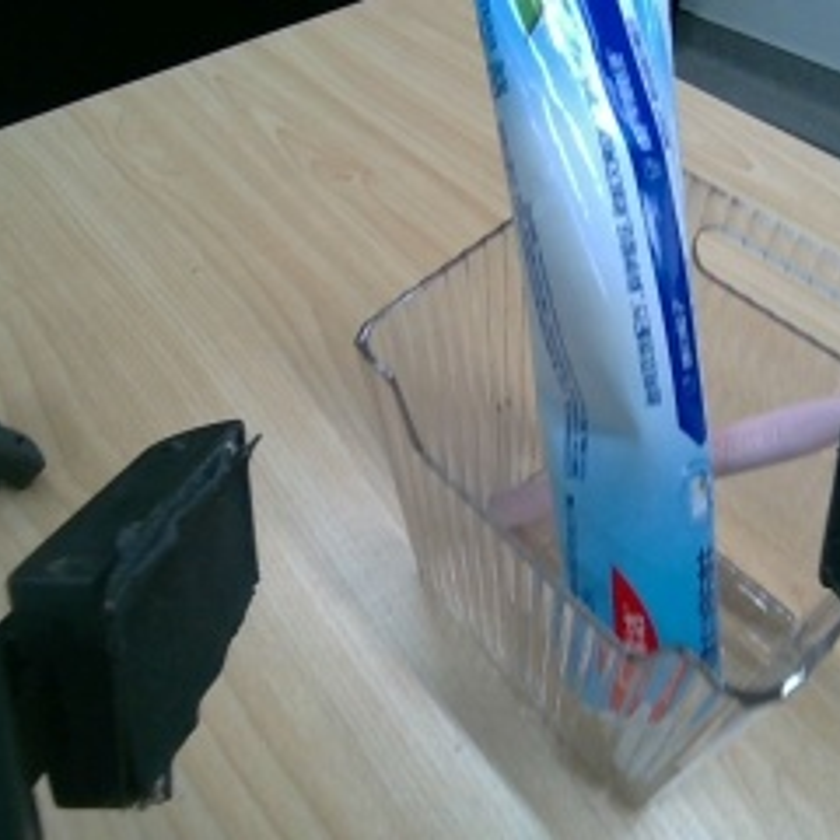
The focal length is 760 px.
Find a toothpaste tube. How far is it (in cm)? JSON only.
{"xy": [575, 50], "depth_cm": 15.0}
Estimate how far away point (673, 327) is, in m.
0.16
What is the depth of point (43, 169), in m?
0.40
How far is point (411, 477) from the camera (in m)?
0.18
